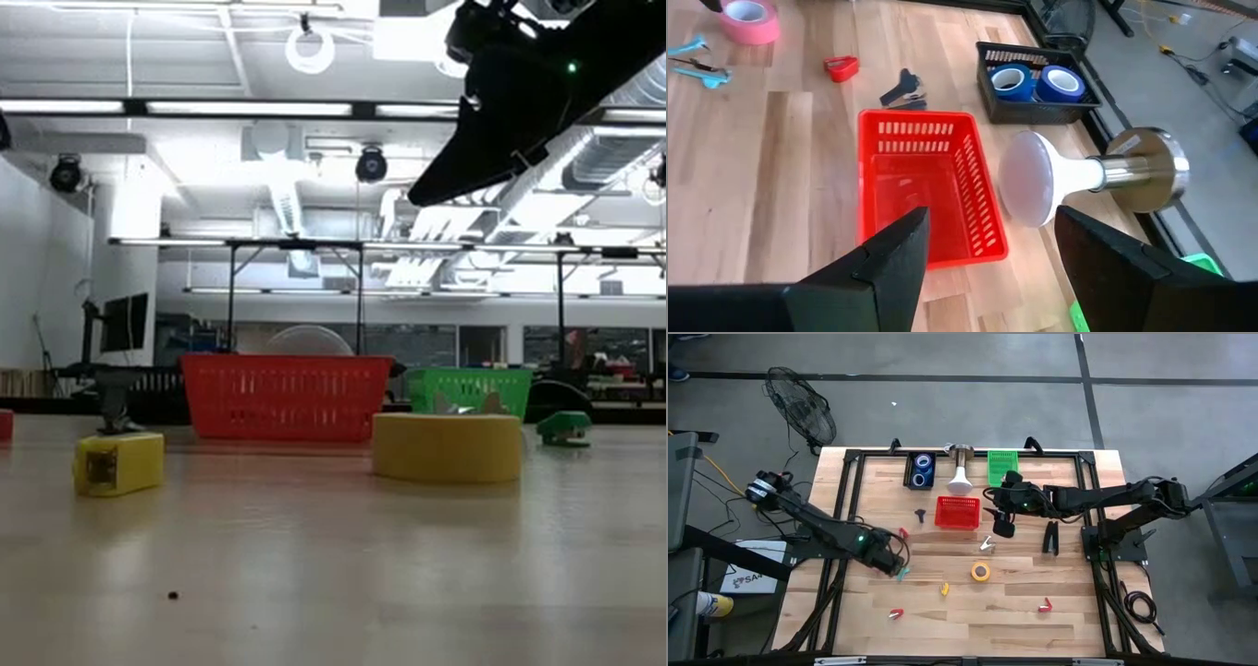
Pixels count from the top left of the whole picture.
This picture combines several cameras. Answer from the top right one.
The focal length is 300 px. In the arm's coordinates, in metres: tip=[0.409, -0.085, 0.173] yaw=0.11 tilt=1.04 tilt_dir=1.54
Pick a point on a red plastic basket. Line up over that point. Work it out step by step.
Red plastic basket: at (929, 181)
Where the gripper would land: (933, 318)
Error right in the image ~ -0.016 m
Error up in the image ~ 0.132 m
Image right, in the arm's axes = (cos(yaw), sin(yaw)) = (cos(0.11), sin(0.11)) = (0.994, 0.110)
Image up, in the arm's axes = (-sin(yaw), cos(yaw)) = (-0.110, 0.994)
Move = error right * image right + error up * image up = -0.016 * (0.994, 0.110) + 0.132 * (-0.110, 0.994) = (-0.030, 0.129) m
New position = tip + move = (0.409, -0.085) + (-0.030, 0.129) = (0.379, 0.044) m
Length of the move = sqrt((-0.030)**2 + 0.129**2) = 0.132 m
Lined up already (within 0.02 m)? 0.132 >= 0.02, so no
